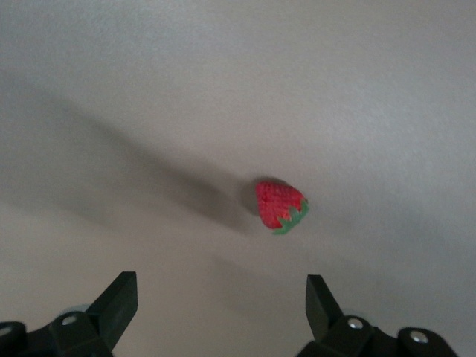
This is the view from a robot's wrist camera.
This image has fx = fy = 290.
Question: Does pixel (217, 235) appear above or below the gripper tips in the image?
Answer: In the image, pixel (217, 235) is above the gripper tips.

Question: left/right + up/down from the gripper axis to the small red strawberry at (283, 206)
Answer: To line the gripper up with the small red strawberry at (283, 206) in its own frame, it should move 0.038 metres right and 0.044 metres up.

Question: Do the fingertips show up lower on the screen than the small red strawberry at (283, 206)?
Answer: Yes.

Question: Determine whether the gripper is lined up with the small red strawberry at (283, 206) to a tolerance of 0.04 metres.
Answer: no

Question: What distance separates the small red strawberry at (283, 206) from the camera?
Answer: The small red strawberry at (283, 206) sits about 0.186 metres away.

